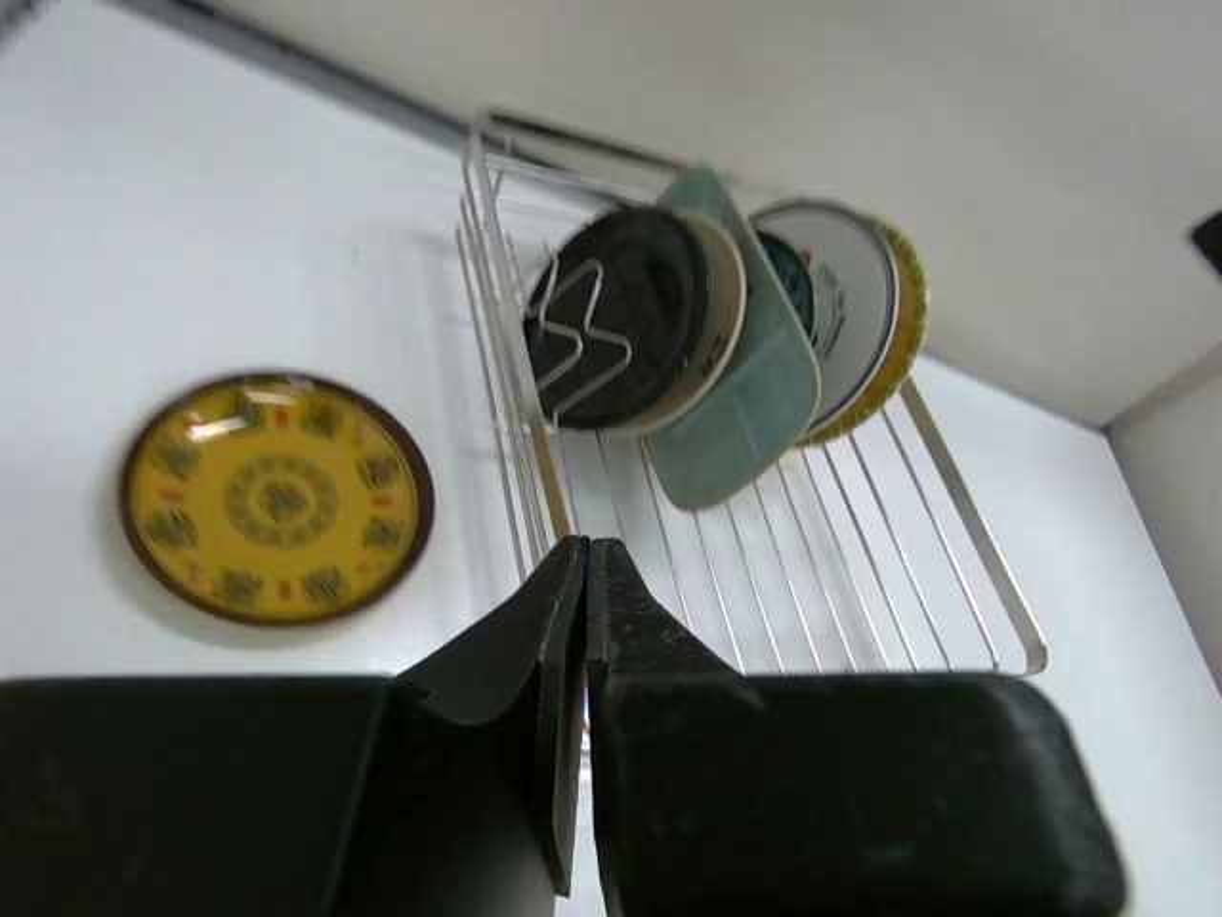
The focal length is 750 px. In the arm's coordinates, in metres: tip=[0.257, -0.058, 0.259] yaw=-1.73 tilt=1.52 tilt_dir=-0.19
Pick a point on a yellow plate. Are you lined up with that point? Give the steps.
Yellow plate: pixel (277, 495)
Where the gripper would land, going straight down: (354, 800)
Error right in the image ~ -0.067 m
Error up in the image ~ 0.142 m
Image right, in the arm's axes = (cos(yaw), sin(yaw)) = (cos(-1.73), sin(-1.73)) = (-0.159, -0.987)
Image up, in the arm's axes = (-sin(yaw), cos(yaw)) = (0.987, -0.159)
Move = error right * image right + error up * image up = -0.067 * (-0.159, -0.987) + 0.142 * (0.987, -0.159) = (0.151, 0.044) m
New position = tip + move = (0.257, -0.058) + (0.151, 0.044) = (0.408, -0.014) m
Length of the move = sqrt(0.151**2 + 0.044**2) = 0.157 m
Lined up (within 0.02 m)? 0.157 >= 0.02, so no
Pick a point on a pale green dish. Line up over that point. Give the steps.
Pale green dish: pixel (757, 411)
Where the gripper would land, going straight down: (354, 800)
Error right in the image ~ 0.165 m
Error up in the image ~ 0.199 m
Image right, in the arm's axes = (cos(yaw), sin(yaw)) = (cos(-1.73), sin(-1.73)) = (-0.159, -0.987)
Image up, in the arm's axes = (-sin(yaw), cos(yaw)) = (0.987, -0.159)
Move = error right * image right + error up * image up = 0.165 * (-0.159, -0.987) + 0.199 * (0.987, -0.159) = (0.170, -0.194) m
New position = tip + move = (0.257, -0.058) + (0.170, -0.194) = (0.427, -0.252) m
Length of the move = sqrt(0.170**2 + (-0.194)**2) = 0.258 m
Lined up before moving (within 0.02 m)? 0.258 >= 0.02, so no
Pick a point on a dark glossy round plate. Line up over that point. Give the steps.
Dark glossy round plate: pixel (625, 281)
Where the gripper would land, going straight down: (354, 800)
Error right in the image ~ 0.089 m
Error up in the image ~ 0.285 m
Image right, in the arm's axes = (cos(yaw), sin(yaw)) = (cos(-1.73), sin(-1.73)) = (-0.159, -0.987)
Image up, in the arm's axes = (-sin(yaw), cos(yaw)) = (0.987, -0.159)
Move = error right * image right + error up * image up = 0.089 * (-0.159, -0.987) + 0.285 * (0.987, -0.159) = (0.267, -0.133) m
New position = tip + move = (0.257, -0.058) + (0.267, -0.133) = (0.524, -0.191) m
Length of the move = sqrt(0.267**2 + (-0.133)**2) = 0.298 m
Lined up before moving (within 0.02 m)? 0.298 >= 0.02, so no
